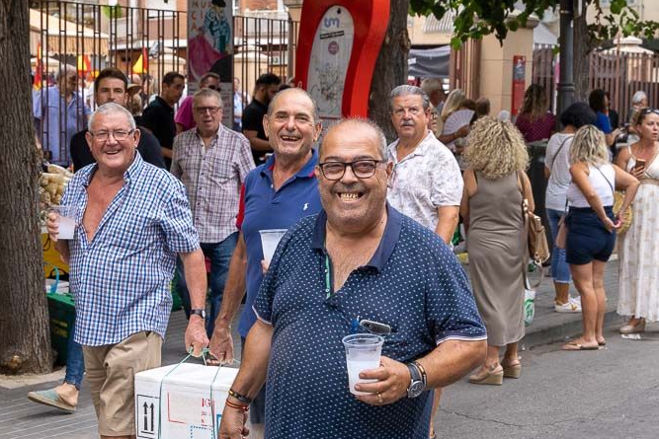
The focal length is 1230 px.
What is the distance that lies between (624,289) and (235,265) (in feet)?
18.8

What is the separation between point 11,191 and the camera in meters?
8.03

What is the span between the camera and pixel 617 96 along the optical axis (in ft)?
70.4

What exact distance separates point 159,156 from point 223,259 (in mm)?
897

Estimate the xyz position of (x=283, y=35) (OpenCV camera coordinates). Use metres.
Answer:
(-0.59, -2.36, 15.70)

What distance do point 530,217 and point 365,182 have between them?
4.77 m

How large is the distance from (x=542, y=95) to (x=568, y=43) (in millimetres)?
1326

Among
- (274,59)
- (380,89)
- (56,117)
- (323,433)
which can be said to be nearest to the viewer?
(323,433)

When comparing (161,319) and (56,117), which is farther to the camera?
(56,117)

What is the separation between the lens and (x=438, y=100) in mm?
16394

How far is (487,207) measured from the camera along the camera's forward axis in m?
7.87

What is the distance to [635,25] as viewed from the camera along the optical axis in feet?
52.1

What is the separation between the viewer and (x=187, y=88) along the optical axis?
41.1 ft

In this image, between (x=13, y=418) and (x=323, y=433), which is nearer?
(x=323, y=433)

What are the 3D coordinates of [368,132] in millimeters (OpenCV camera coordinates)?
(108, -243, 3423)

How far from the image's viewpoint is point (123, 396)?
199 inches

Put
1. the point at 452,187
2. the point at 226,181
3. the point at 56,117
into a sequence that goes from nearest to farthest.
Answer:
the point at 452,187, the point at 226,181, the point at 56,117

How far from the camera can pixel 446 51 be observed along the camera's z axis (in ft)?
85.1

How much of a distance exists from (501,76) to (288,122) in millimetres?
15709

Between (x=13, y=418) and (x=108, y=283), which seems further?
(x=13, y=418)

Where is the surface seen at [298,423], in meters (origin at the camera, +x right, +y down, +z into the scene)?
(-0.08, 0.54, 3.28)

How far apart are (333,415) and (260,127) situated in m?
8.82

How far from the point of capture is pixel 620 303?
33.6 feet
